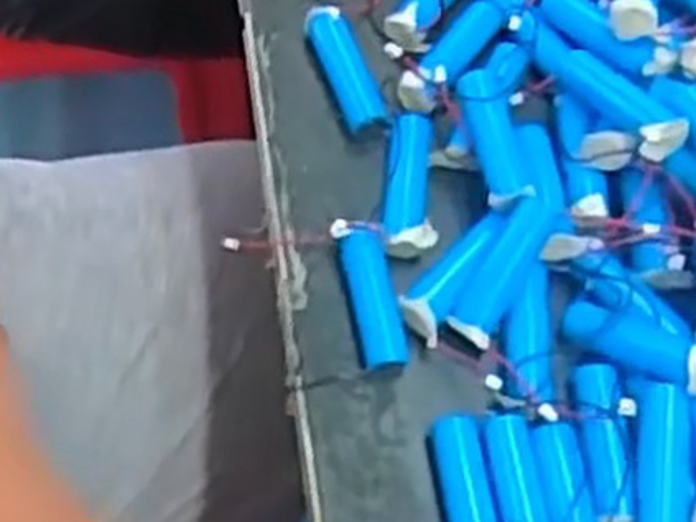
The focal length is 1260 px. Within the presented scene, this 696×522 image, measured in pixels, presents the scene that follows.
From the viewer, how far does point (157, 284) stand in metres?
0.584

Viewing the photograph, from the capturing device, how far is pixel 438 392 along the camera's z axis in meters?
0.422

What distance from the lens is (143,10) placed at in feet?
2.413

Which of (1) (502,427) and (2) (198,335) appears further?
(2) (198,335)

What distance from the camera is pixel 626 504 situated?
395mm

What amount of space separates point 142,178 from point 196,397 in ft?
0.356

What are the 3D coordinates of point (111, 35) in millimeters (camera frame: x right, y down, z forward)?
(-148, -142, 773)

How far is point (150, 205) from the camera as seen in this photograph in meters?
0.595

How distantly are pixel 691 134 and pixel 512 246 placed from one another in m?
0.067

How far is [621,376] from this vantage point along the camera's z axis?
1.352 ft

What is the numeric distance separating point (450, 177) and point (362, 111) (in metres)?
0.039

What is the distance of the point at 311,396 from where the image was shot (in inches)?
16.54

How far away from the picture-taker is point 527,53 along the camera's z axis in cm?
46.3

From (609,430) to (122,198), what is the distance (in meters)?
0.278

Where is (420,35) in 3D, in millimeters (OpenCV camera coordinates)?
(26, -83, 469)

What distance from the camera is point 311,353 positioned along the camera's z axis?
42.6 centimetres

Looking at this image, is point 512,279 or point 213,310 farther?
point 213,310

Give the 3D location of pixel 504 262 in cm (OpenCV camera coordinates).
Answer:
(5.0, 0.0, 42.5)

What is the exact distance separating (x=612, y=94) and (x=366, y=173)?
0.087 m

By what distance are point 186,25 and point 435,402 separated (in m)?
0.389
